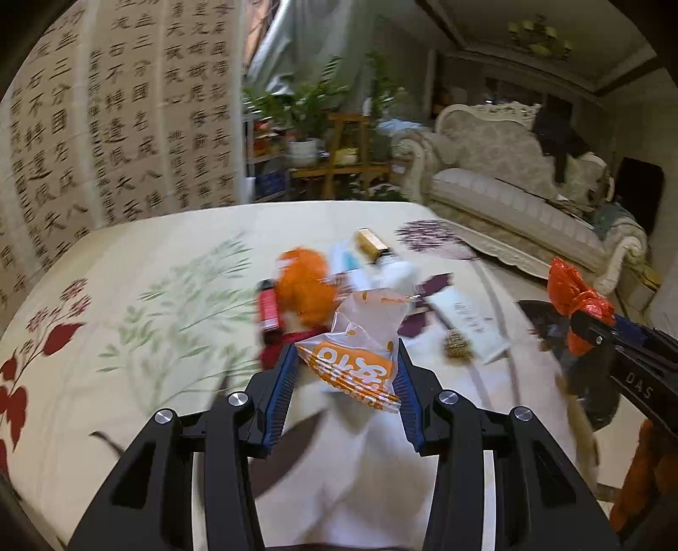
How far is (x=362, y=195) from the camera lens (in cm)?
138.3

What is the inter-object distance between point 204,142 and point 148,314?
85.7 centimetres

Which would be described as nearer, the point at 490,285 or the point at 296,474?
the point at 296,474

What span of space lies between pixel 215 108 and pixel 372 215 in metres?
0.82

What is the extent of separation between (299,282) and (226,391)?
10.4cm

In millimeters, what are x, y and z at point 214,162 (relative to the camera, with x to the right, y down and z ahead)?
(-503, -478, 852)

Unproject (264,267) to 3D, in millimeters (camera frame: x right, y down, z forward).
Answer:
(-89, -19, 286)

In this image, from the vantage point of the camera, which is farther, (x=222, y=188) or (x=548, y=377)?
(x=222, y=188)

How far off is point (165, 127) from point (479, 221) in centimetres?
165.5

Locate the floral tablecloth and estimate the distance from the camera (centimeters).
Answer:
[127,271], 26.5 centimeters

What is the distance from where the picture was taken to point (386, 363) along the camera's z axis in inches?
4.23

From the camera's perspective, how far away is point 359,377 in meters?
0.10

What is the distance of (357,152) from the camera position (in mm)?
1194

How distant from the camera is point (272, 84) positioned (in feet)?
3.16

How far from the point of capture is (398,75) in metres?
2.81

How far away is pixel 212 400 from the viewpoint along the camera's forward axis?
156 mm

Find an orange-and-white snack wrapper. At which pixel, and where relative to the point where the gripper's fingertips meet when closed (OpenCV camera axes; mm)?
[360,343], offset (9, -8, -14)

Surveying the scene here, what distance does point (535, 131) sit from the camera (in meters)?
1.32

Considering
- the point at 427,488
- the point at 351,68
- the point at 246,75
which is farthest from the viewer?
the point at 351,68
